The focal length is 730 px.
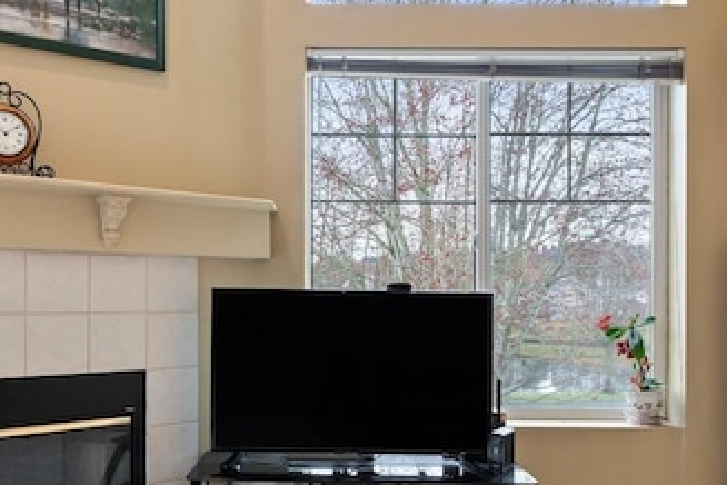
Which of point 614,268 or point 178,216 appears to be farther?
point 614,268

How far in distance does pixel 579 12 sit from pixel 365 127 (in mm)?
953

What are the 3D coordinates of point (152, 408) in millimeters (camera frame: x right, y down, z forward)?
(-799, 624, 2632)

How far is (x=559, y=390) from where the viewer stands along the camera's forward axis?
3.09 metres

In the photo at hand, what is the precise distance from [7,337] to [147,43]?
1189 mm

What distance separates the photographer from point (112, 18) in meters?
2.67

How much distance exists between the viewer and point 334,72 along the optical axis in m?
3.02

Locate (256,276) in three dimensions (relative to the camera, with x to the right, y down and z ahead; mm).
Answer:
(-437, 144, 2907)

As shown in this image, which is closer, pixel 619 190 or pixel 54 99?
pixel 54 99

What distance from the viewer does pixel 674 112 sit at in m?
3.16

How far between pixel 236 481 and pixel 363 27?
183cm

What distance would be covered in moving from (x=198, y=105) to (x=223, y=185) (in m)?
0.32

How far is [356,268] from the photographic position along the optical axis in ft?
10.1

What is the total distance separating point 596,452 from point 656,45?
1.64m

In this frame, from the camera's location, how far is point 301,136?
2976 mm

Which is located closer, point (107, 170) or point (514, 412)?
point (107, 170)

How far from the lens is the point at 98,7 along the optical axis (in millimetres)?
2639

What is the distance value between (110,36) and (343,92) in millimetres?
973

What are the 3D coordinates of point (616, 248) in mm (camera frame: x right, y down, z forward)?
(1065, 35, 3172)

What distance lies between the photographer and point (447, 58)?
3.06 metres

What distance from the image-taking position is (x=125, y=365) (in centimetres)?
258
